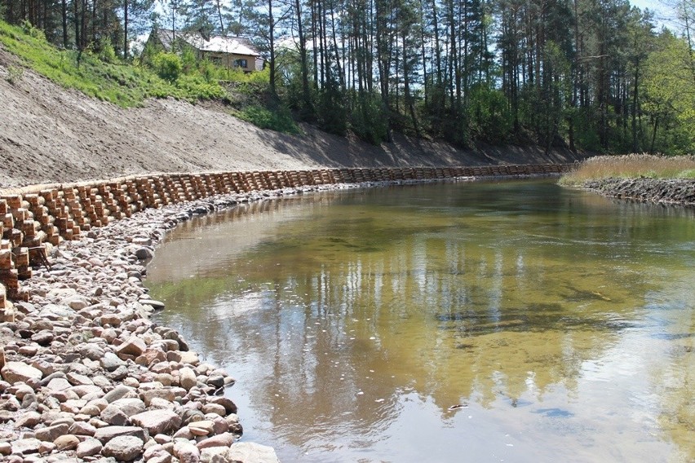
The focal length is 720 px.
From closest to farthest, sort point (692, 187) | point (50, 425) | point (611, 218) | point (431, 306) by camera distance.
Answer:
point (50, 425) < point (431, 306) < point (611, 218) < point (692, 187)

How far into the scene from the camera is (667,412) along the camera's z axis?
5.39 meters

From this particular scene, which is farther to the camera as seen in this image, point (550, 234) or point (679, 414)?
point (550, 234)

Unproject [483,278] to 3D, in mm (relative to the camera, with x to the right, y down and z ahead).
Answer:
(2019, 697, 10648)

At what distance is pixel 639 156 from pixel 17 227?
28.7 meters

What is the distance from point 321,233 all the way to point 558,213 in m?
7.96

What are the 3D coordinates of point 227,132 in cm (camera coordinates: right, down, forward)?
(-611, -507, 3662)

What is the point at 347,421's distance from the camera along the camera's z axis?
17.5 feet

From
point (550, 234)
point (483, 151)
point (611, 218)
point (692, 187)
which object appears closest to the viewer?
point (550, 234)

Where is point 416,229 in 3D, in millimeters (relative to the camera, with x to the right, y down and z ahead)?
(1630, -48, 16938)

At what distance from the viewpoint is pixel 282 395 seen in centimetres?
586

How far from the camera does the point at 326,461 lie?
470 cm

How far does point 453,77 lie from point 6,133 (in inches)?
1787

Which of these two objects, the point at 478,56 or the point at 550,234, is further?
the point at 478,56

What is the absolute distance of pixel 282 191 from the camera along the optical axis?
96.4 ft

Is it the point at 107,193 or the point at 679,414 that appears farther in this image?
the point at 107,193

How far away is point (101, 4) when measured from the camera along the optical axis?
43.4 m

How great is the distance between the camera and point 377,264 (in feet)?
39.2

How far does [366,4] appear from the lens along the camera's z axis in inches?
1971

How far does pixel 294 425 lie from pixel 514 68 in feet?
190

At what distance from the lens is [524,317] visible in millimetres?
8234

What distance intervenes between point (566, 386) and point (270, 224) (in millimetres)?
12902

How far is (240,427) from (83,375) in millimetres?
1454
